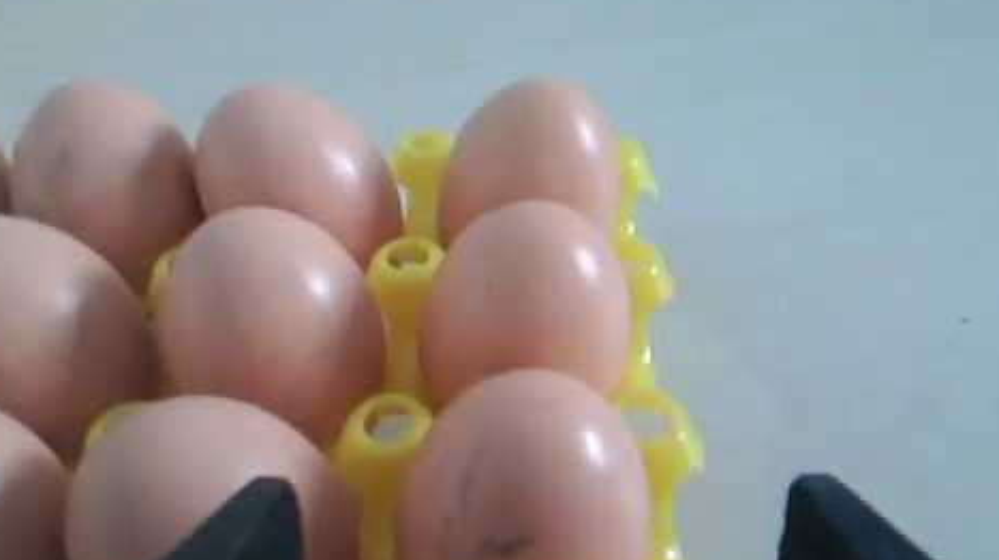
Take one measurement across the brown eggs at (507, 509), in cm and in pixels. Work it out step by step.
Physical span ~ 4.2 cm
Edges: (399, 523), (650, 492)
Apparent span = sqrt((650 - 399)**2 + (523 - 492)**2) = 253 px
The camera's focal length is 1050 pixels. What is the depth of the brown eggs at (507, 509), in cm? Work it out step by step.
Distance from the camera = focal length * physical span / apparent span = 1050 * 4.2 / 253 = 17.4 cm
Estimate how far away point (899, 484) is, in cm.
24.9
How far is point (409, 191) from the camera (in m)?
0.269
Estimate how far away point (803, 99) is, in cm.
37.5
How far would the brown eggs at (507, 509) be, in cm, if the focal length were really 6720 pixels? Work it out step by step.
Distance from the camera = focal length * physical span / apparent span = 6720 * 4.2 / 253 = 111.6 cm
